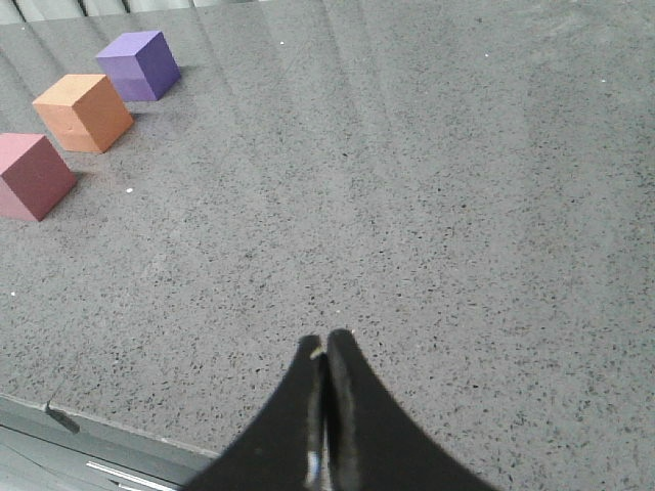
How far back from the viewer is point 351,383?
0.290 ft

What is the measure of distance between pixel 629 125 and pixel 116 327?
0.424m

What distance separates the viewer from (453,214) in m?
0.376

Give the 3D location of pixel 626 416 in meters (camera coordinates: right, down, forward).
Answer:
(0.152, 0.092, 0.255)

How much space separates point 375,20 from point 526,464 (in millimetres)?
541

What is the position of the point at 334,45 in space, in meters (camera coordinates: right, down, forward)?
(0.012, -0.228, 0.613)

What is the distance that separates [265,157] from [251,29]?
0.305 meters

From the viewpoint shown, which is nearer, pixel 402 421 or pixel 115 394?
pixel 402 421

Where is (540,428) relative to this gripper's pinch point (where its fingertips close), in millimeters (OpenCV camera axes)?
(108, 68, 144)

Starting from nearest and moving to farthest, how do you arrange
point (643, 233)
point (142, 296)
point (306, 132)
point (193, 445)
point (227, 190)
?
point (193, 445) < point (643, 233) < point (142, 296) < point (227, 190) < point (306, 132)

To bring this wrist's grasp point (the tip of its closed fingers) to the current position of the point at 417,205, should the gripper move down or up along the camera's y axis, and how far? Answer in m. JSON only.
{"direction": "up", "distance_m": 0.054}

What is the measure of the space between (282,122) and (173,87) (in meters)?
0.192

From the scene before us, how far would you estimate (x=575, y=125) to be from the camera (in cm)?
41.5

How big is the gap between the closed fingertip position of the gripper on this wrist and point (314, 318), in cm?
22.3

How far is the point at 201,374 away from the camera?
32.7 cm

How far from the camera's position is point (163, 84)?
61.9 centimetres

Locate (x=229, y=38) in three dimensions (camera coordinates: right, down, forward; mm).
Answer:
(-130, -268, 696)

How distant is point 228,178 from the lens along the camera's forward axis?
47.1 cm

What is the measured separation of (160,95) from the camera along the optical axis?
2.019 feet

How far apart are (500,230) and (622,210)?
80 millimetres

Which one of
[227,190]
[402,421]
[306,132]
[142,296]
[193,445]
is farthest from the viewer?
[306,132]

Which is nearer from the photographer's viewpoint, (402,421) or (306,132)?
(402,421)

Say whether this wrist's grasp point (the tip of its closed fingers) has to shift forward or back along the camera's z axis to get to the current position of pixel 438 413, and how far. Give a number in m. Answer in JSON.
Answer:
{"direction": "forward", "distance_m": 0.160}

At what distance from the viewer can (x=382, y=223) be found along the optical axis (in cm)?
38.6

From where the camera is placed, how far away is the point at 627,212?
1.126 ft

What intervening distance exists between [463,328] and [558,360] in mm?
54
